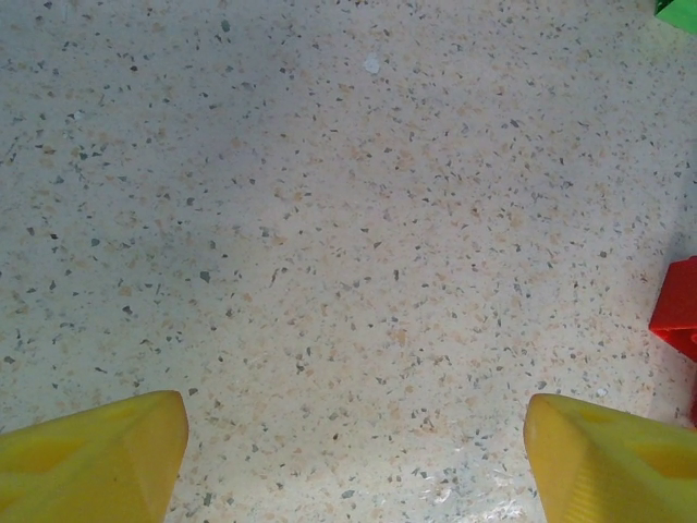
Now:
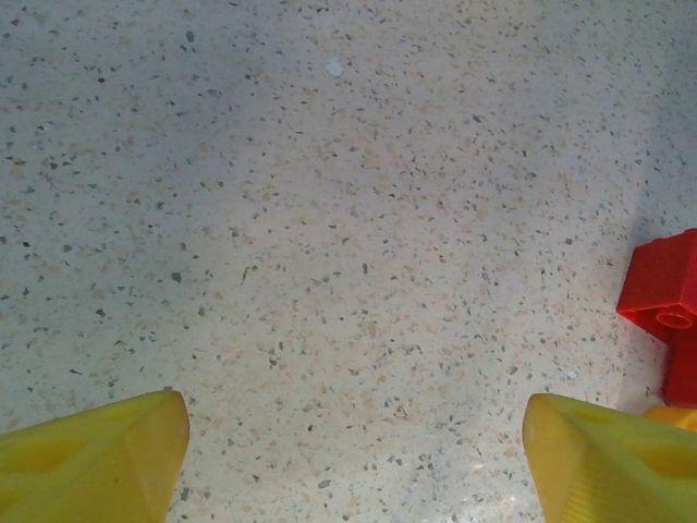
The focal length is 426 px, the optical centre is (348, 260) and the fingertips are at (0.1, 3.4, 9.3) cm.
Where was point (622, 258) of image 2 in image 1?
[656, 274]
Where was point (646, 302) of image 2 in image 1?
[680, 320]
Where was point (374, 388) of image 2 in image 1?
[401, 398]
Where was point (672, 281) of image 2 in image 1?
out of view
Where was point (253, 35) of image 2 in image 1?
[289, 27]
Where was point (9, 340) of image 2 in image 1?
[35, 335]
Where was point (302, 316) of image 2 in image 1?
[331, 321]
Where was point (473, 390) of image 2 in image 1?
[500, 404]
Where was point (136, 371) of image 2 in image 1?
[162, 371]
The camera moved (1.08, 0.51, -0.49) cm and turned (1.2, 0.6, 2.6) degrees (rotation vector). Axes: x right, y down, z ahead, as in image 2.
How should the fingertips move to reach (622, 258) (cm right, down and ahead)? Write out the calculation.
Same point in image 1: (656, 274)
Lens distortion: small
With the camera's turn undone = (656, 274) rotated by (-1.2, -0.6, -2.6) degrees = (650, 269)
Parallax in x = 650 - 622 = 28 px
Pixels from centre = 650 - 348 = 302 px
Depth = (focal length * move right - pixels from centre * move ahead) / parallax = (426 * 1.08 - 302 * (-0.49)) / 28 = (460.08 - (-147.98)) / 28 = 608.06 / 28 = 21.7 cm
Right of the camera = (x - centre x) * depth / focal length = (622 - 348) * 21.7 / 426 = 14.0 cm
Down from the camera = (y - centre y) * depth / focal length = (258 - 260) * 21.7 / 426 = -0.1 cm
Offset = (right, down, depth) - fingertips = (14.0, -0.1, 21.7) - (0.1, 3.4, 9.3) = (13.9, -3.5, 12.4) cm
Would closing now pinch that exact spot? no
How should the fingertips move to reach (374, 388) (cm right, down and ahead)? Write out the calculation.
Same point in image 1: (401, 398)
Lens distortion: small
With the camera's turn undone = (401, 398) rotated by (-1.2, -0.6, -2.6) degrees = (403, 405)
Parallax in x = 403 - 374 = 29 px
Pixels from centre = 403 - 348 = 55 px
Depth = (focal length * move right - pixels from centre * move ahead) / parallax = (426 * 1.08 - 55 * (-0.49)) / 29 = (460.08 - (-26.95)) / 29 = 487.03 / 29 = 16.8 cm
Right of the camera = (x - centre x) * depth / focal length = (374 - 348) * 16.8 / 426 = 1.0 cm
Down from the camera = (y - centre y) * depth / focal length = (388 - 260) * 16.8 / 426 = 5.0 cm
Offset = (right, down, depth) - fingertips = (1.0, 5.0, 16.8) - (0.1, 3.4, 9.3) = (0.9, 1.6, 7.5) cm
Would closing now pinch that exact spot? no
